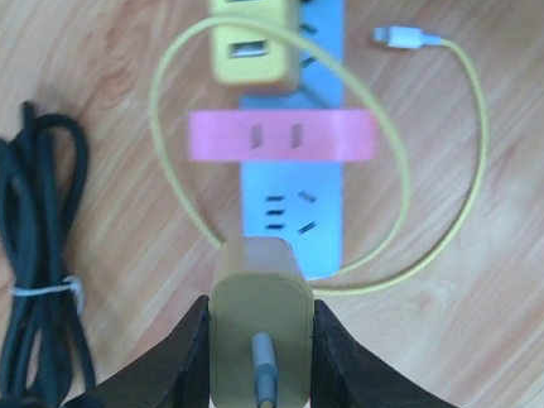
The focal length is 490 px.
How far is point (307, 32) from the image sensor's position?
208mm

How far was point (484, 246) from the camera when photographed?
23.5 cm

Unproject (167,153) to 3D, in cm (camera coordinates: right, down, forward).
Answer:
(-5.3, -2.5, 25.2)

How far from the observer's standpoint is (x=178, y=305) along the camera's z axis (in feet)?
0.856

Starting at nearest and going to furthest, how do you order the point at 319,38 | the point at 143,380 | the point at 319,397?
the point at 143,380
the point at 319,397
the point at 319,38

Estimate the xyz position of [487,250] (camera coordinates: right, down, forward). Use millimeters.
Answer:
(103, 23, 235)

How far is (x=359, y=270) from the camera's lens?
245 mm

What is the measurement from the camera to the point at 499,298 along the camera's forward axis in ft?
0.775

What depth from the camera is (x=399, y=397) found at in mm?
75

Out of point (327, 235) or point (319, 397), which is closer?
point (319, 397)

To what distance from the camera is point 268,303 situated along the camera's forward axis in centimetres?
12.5

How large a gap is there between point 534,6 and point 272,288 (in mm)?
184

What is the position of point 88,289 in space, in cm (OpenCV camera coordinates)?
(-10.1, 4.8, 26.8)

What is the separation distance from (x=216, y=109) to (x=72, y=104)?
0.250 ft

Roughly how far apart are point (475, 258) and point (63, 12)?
0.236 m

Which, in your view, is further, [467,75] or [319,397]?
[467,75]

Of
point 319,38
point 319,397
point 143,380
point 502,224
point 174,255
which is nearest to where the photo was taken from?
point 143,380

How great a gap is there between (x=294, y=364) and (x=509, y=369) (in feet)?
0.538

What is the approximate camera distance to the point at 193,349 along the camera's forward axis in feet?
0.323

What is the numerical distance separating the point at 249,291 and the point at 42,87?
0.193m

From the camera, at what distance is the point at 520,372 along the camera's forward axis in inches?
9.38

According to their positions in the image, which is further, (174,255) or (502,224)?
(174,255)

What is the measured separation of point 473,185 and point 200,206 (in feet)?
0.438
